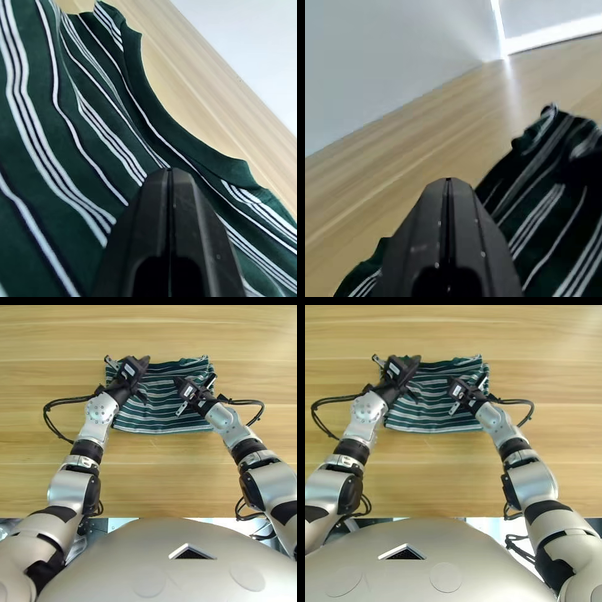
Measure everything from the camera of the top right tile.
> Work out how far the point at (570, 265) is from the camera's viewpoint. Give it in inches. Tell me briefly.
Maybe 4 in.
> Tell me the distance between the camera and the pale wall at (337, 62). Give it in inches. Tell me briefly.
Maybe 21 in.
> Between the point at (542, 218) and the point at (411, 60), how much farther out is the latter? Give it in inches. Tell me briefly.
Roughly 20 in farther from the camera.
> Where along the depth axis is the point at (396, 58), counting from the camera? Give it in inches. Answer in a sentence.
I'd say 24 in.
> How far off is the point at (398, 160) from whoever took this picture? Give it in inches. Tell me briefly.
13 in, roughly.
